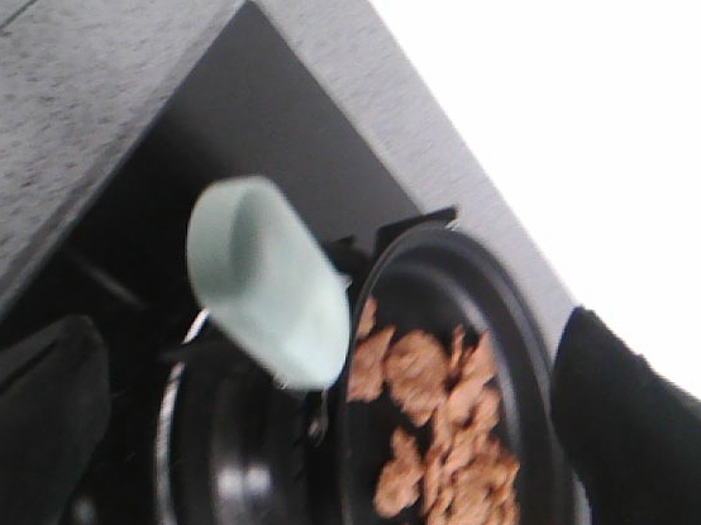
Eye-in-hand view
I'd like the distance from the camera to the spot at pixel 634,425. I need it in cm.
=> approx. 8.2 cm
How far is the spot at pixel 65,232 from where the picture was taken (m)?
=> approx. 0.221 m
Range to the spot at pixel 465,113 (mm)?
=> approx. 460 mm
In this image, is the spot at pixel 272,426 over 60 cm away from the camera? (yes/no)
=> no
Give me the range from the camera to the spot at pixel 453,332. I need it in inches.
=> approx. 10.9 in
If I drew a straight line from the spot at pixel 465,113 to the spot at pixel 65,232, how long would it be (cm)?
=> approx. 32.0 cm
